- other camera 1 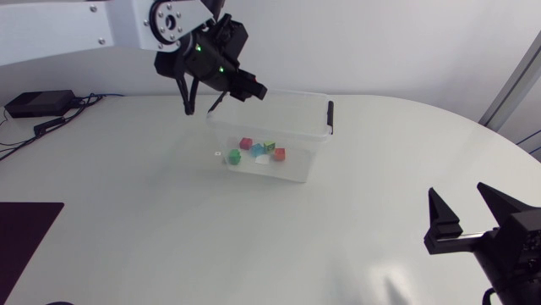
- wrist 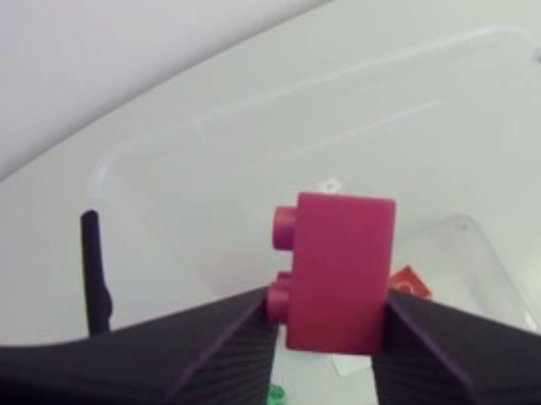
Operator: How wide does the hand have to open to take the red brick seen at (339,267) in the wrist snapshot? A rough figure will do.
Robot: The physical width of the red brick seen at (339,267) in the wrist snapshot comes out to 0.02 meters.
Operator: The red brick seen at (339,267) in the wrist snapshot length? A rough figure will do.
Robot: The longest measurement of the red brick seen at (339,267) in the wrist snapshot is around 0.04 meters.
